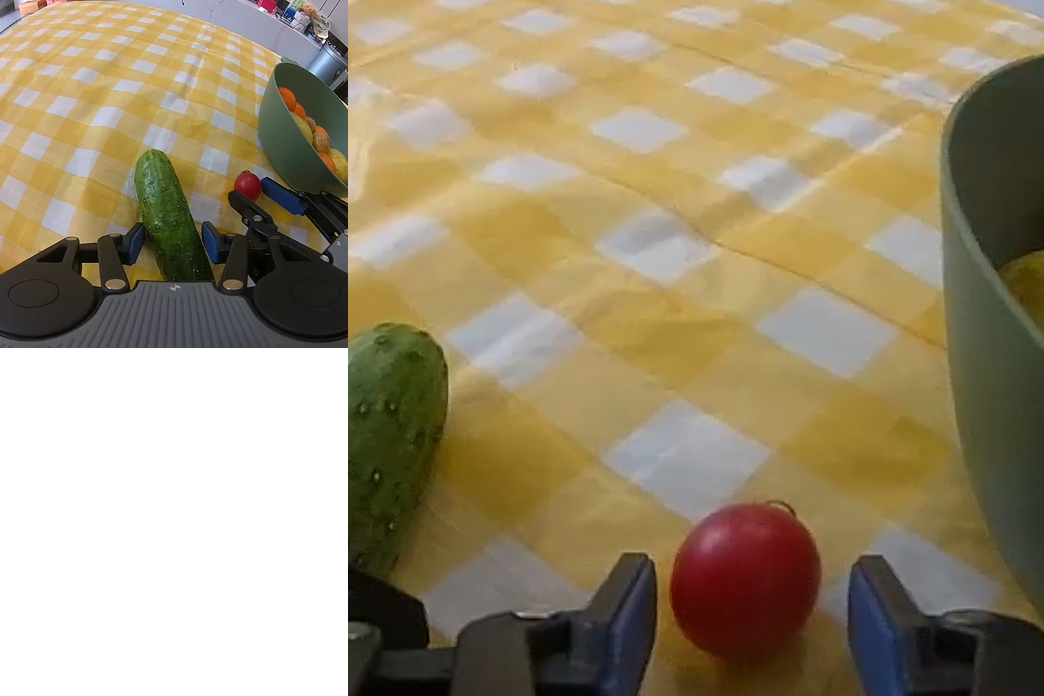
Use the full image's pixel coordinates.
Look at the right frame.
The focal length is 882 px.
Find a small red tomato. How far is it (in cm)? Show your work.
Pixel: (746, 578)
Endpoints: (705, 653), (786, 506)
Size in the image = √((786 − 705)² + (653 − 506)²) = 168 px
True size ≈ 3.1 cm
Depth = focal length × true size / size in the image = 882 × 3.1 / 168 = 16.3 cm
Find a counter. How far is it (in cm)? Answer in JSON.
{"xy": [652, 188], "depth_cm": 29.2}
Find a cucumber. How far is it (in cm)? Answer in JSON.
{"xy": [356, 440], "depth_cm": 16.3}
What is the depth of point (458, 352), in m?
0.226
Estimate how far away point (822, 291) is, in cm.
25.3
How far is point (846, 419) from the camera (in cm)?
21.5
